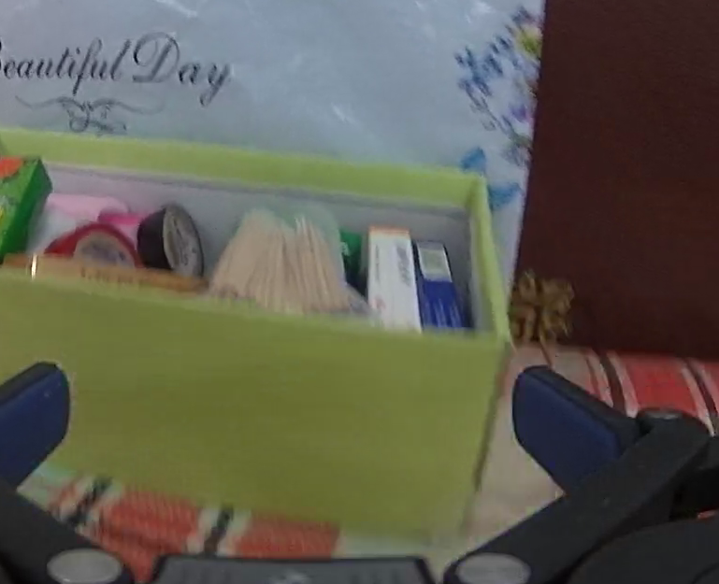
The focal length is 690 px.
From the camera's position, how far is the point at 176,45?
33.6 centimetres

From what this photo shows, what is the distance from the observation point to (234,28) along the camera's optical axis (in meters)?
0.33

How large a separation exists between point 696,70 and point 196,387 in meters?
0.28

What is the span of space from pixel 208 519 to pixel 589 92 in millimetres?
259

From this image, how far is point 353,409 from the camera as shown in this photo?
8.43 inches

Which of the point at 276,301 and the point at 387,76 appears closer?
the point at 276,301

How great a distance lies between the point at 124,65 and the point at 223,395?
21.5 centimetres

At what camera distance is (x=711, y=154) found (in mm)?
325

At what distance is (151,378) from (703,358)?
30.8 centimetres

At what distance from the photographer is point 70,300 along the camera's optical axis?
0.685ft

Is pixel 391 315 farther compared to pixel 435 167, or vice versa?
pixel 435 167

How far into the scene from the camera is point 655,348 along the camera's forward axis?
0.37m

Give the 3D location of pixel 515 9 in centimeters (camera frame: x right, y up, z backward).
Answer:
(7.8, 13.3, -31.0)

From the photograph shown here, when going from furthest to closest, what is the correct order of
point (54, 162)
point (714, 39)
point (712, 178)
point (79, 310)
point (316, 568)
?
point (54, 162), point (712, 178), point (714, 39), point (79, 310), point (316, 568)

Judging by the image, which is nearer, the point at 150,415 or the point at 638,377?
the point at 150,415

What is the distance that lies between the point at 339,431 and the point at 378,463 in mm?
18

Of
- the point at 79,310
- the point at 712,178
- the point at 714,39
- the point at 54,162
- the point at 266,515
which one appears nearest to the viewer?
the point at 79,310

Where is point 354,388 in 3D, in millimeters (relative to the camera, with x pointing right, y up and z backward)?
(-1, -29, -210)

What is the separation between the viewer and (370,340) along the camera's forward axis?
0.20 metres

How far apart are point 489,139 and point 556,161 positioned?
0.121ft

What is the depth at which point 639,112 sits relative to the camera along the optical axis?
0.32m

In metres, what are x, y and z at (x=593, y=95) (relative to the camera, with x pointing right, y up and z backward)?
(0.118, 0.094, -0.323)

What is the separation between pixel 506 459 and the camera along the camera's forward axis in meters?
0.29
